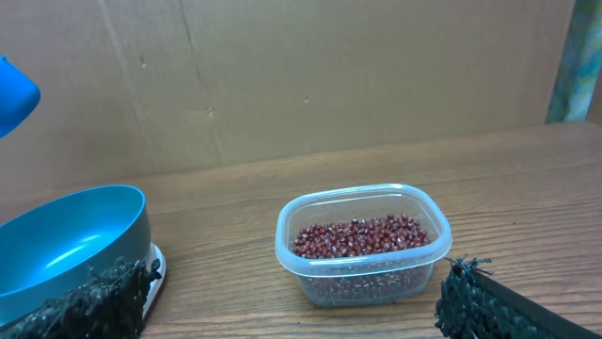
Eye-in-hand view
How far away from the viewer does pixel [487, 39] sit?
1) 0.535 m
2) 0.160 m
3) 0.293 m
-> 1
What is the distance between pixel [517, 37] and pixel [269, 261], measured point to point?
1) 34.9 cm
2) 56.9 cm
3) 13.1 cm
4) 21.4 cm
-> 2
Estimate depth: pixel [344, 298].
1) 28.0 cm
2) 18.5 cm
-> 1
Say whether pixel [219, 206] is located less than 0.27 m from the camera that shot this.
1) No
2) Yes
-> 1
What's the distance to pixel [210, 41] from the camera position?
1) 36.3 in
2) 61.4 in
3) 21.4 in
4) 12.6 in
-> 3
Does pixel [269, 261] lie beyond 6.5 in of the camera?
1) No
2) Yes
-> 2
